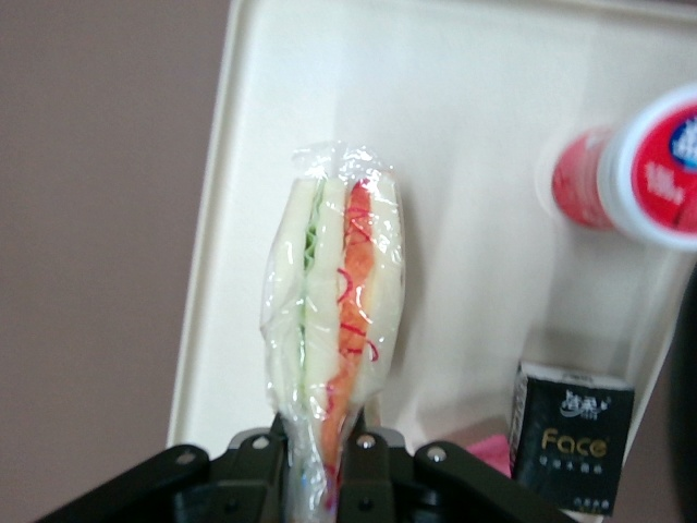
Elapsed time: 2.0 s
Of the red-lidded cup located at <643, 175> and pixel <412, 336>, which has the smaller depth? The red-lidded cup located at <643, 175>.
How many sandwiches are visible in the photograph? There is one sandwich.
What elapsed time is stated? 2.0 s
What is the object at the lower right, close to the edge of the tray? A small black box labelled "Face"
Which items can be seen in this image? Wrapped sandwich, red and white container, black box, pale tray, black gripper
